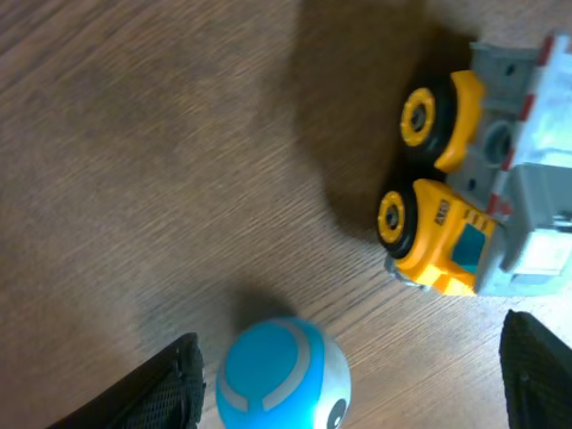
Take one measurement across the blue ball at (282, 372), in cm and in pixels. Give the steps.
True size ≈ 5.4 cm
Edge pixels: (218, 372), (348, 372)
Size in pixels = 348 - 218 = 130 px
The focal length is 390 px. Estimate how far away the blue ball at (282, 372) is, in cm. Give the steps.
Depth = focal length × true size / size in pixels = 390 × 5.4 / 130 = 16.2 cm
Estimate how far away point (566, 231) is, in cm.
11.4
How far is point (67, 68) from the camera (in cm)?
13.1
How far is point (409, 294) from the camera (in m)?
0.210
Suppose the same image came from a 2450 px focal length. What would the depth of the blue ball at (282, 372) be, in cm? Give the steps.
Depth = focal length × true size / size in pixels = 2450 × 5.4 / 130 = 101.8 cm
